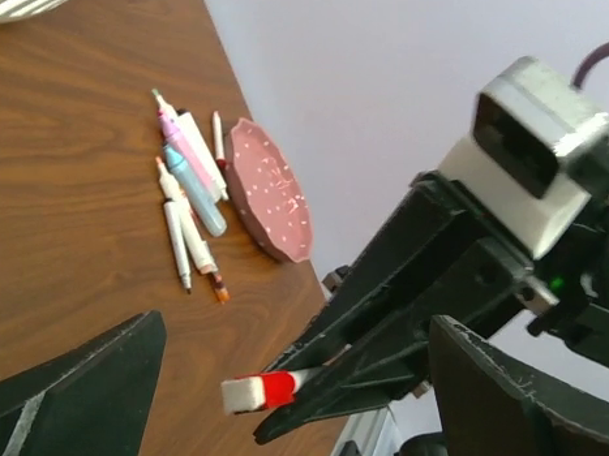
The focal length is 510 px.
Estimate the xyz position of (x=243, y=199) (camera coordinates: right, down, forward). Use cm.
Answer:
(-6.7, -3.1, 56.8)

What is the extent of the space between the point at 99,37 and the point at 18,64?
0.398ft

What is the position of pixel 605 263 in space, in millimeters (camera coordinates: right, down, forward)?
(166, 20, 272)

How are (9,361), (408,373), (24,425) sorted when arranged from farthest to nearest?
(9,361)
(408,373)
(24,425)

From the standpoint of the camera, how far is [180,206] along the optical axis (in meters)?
0.46

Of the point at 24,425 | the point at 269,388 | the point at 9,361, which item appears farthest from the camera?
the point at 9,361

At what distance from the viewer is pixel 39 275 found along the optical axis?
304 millimetres

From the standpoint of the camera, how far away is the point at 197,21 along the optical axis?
0.70 m

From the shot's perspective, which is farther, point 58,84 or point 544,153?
point 58,84

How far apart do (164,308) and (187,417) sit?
85mm

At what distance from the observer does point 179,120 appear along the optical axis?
20.30 inches

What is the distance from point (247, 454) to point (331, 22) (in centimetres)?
60.7

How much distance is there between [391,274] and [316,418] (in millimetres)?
71

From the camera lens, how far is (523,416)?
0.08 m

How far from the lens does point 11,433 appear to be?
0.247 ft

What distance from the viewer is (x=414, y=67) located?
72.8 cm

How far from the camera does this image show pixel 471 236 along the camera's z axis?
0.696 feet

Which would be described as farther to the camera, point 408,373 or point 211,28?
point 211,28

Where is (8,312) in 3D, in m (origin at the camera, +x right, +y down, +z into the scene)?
(-0.160, 0.045, 0.276)

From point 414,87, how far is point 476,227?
1.851 ft

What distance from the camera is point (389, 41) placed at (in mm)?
736

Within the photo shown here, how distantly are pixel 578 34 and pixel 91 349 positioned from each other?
0.74 metres

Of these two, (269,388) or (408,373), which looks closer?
(269,388)
